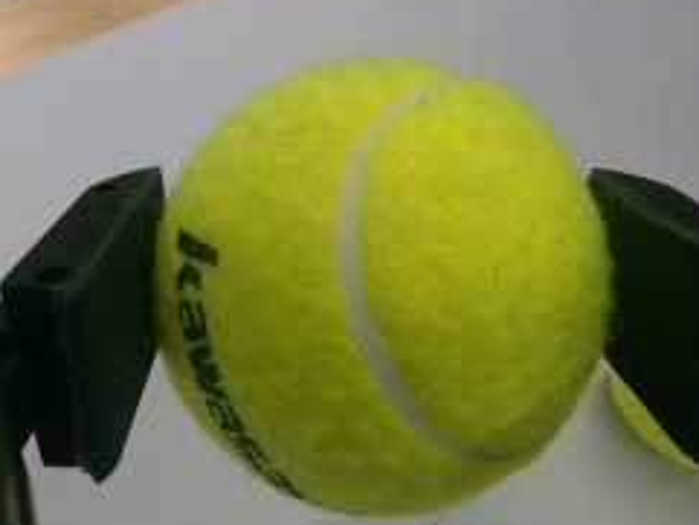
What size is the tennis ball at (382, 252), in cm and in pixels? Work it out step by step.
Real size ≈ 6.4 cm
Edges: (382, 59), (382, 514)
Apparent size = 514 - 59 = 455 px
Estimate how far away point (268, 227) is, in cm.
7.9
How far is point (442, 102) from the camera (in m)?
0.083
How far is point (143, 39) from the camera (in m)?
0.351
